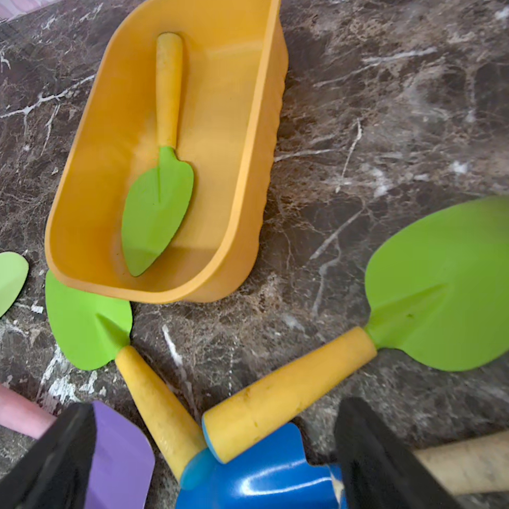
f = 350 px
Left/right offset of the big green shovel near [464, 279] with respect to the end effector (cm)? Roughly 13.4 centimetres right.
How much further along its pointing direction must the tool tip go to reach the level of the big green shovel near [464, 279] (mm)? 92 millimetres in the pointing direction.
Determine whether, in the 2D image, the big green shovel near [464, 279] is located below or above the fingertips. The big green shovel near [464, 279] appears above the fingertips in the 2D image.
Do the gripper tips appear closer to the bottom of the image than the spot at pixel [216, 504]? No.
